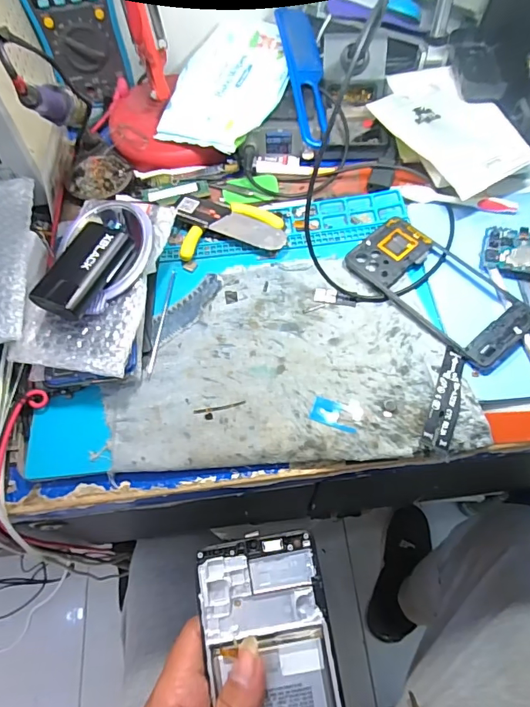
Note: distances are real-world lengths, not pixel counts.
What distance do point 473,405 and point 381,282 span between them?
0.13 meters

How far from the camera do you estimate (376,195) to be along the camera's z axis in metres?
0.46

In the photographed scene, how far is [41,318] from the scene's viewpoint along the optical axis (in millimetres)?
371

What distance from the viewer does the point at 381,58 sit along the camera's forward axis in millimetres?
486

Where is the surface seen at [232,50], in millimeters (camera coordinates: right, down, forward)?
(-37, -341, 512)

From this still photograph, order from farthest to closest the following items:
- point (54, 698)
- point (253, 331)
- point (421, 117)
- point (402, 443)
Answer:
point (54, 698) > point (421, 117) > point (253, 331) > point (402, 443)

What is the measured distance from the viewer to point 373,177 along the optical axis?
0.46 meters

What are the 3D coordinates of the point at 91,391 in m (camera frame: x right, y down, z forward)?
(-0.144, 0.032, 0.375)

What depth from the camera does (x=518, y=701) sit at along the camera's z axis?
0.44m

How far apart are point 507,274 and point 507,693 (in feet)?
1.34

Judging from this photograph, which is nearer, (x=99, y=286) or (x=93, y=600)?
(x=99, y=286)

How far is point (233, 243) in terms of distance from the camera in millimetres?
440

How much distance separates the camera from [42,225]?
1.502ft

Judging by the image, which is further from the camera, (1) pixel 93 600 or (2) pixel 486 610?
(1) pixel 93 600

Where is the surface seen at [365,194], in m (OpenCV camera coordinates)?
(0.101, -0.160, 0.458)

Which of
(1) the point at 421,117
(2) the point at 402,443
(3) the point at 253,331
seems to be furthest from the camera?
(1) the point at 421,117

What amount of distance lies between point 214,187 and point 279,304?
0.527 feet

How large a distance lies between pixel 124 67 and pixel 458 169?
39.1 centimetres

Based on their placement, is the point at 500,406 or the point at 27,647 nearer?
the point at 500,406

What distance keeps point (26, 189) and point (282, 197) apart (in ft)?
0.80

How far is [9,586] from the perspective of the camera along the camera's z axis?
1013 mm

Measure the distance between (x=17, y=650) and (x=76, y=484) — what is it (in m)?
0.94

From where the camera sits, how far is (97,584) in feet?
3.43
